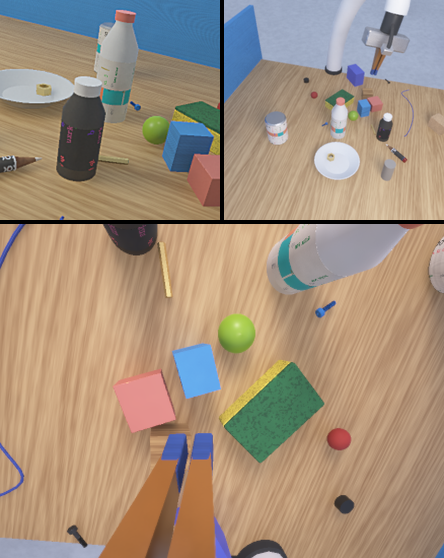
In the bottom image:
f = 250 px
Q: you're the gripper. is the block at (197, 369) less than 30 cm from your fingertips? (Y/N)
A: Y
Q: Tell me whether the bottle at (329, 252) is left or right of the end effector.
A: right
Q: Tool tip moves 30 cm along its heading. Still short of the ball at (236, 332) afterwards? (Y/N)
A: N
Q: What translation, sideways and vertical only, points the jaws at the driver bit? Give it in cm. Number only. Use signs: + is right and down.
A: -4.5, -9.2
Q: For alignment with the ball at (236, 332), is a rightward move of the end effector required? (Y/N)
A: Y
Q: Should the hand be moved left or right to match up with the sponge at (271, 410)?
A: right
